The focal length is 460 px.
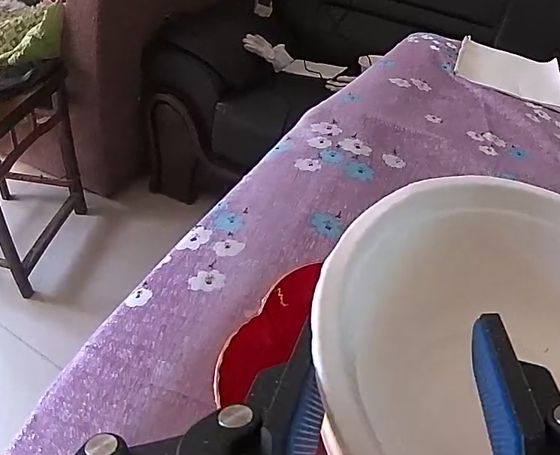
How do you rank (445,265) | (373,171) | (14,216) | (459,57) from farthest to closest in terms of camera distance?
1. (14,216)
2. (459,57)
3. (373,171)
4. (445,265)

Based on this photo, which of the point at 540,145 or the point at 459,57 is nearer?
the point at 540,145

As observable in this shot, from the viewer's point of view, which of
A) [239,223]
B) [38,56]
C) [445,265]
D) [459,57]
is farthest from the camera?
[38,56]

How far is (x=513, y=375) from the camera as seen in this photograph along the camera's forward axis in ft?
0.27

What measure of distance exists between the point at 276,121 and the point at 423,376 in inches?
44.22

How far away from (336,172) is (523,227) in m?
0.21

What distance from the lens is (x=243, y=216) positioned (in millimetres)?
308

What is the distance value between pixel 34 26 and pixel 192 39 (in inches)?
21.07

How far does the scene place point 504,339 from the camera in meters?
0.10

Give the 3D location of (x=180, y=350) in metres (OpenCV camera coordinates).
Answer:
(-0.052, 0.060, 0.222)

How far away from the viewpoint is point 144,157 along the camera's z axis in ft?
5.09

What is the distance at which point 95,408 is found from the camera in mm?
194

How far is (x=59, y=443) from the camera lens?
0.583ft

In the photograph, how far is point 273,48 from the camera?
1.33 m

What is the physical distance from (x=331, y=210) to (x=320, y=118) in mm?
135

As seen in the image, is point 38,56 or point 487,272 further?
point 38,56

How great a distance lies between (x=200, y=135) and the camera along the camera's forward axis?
1342 mm

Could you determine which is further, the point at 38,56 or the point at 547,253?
the point at 38,56

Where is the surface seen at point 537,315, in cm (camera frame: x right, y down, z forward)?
(9.4, 3.4, 15.1)

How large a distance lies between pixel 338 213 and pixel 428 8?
4.423 ft

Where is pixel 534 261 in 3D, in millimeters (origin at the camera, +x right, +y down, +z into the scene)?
(94, 14, 154)

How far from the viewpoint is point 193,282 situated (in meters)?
0.26

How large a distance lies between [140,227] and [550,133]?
47.91 inches
